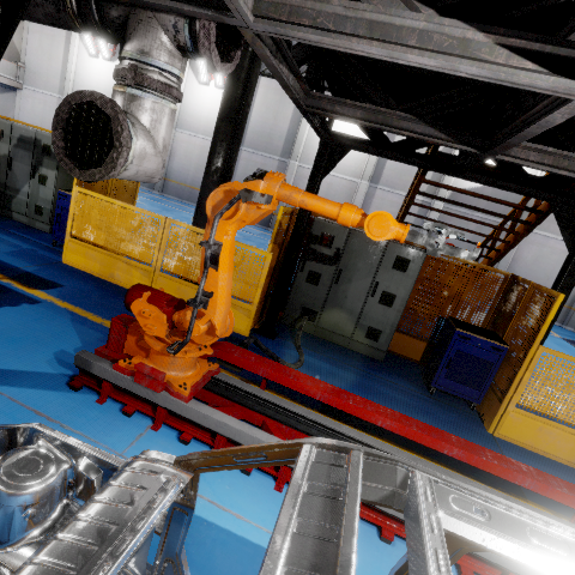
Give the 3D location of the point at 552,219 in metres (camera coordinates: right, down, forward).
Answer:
(12.79, -3.27, 19.74)

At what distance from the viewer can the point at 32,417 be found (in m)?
3.25

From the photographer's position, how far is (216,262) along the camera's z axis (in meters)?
3.25

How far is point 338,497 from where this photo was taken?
3.37 feet

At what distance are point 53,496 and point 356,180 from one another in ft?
70.2

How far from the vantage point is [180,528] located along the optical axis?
1.73 meters

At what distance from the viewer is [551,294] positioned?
5.71 metres

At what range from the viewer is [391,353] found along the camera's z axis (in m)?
8.06

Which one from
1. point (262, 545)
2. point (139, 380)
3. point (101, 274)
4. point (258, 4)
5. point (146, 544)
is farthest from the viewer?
point (101, 274)

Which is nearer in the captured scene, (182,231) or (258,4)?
(258,4)

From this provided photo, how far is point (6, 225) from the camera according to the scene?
8.23 metres

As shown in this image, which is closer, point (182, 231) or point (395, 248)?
point (182, 231)

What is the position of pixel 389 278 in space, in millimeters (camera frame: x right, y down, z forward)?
(1831, -157, 7141)

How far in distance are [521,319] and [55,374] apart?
665 cm

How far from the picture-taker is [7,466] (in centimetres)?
156

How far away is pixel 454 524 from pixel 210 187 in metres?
6.93

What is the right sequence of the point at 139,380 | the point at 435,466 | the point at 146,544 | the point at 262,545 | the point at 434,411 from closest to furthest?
the point at 146,544, the point at 262,545, the point at 139,380, the point at 435,466, the point at 434,411

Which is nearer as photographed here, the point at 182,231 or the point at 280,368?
the point at 280,368

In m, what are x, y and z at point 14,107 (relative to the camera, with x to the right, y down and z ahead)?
(-18.92, -12.47, 25.27)

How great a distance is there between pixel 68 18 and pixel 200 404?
3396 mm

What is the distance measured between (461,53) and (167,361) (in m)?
3.30

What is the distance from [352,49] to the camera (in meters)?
2.33

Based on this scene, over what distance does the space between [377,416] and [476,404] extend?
130 inches
